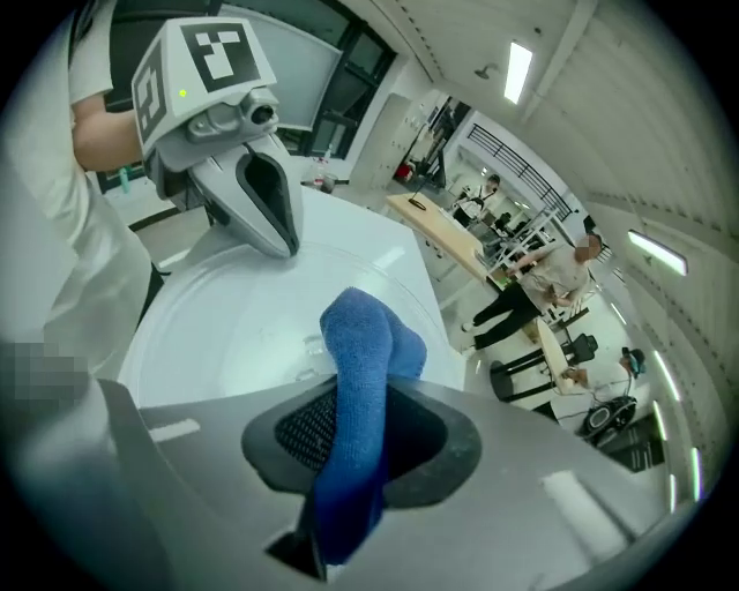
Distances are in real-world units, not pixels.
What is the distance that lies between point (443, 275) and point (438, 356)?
2377 millimetres

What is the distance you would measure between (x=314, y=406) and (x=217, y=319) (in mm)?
100

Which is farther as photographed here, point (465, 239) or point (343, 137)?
point (343, 137)

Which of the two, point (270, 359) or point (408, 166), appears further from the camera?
point (408, 166)

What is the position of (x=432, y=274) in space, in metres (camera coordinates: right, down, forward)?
(0.932, -0.219, 2.380)

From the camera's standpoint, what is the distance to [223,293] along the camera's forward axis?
0.380 feet

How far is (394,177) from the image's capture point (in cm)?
380.1

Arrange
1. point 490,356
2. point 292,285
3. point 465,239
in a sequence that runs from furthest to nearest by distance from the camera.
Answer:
point 490,356, point 465,239, point 292,285

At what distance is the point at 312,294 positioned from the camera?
0.153m

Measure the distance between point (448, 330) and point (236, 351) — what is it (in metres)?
2.112

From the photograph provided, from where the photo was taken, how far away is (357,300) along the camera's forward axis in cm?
10.2

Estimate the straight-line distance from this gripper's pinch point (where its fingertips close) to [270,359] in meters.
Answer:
0.061

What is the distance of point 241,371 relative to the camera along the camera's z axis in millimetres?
95

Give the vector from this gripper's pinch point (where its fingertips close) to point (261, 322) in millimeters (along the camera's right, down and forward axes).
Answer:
(-73, -28, 12)

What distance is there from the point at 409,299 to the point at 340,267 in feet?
0.299

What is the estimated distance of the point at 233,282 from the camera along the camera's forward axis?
12.5 cm

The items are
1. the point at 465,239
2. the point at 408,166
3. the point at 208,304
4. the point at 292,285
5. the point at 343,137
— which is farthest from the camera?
the point at 408,166

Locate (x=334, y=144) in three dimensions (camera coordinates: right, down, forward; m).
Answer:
(-0.575, -2.541, 2.499)

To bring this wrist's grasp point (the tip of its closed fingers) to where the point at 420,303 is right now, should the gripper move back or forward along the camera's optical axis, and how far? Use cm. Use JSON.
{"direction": "forward", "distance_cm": 11.2}

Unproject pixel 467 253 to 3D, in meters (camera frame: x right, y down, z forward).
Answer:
(0.819, -0.296, 1.291)

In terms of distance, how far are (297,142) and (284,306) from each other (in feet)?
9.957

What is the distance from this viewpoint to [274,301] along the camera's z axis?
0.133 metres

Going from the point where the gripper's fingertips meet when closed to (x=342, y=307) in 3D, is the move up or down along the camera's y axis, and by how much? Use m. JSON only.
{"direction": "up", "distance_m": 0.042}

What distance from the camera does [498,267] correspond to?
299.6cm

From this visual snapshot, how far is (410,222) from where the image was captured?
1287 millimetres

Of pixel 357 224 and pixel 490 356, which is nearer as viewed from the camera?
pixel 357 224

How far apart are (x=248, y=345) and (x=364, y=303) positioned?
8.8 centimetres
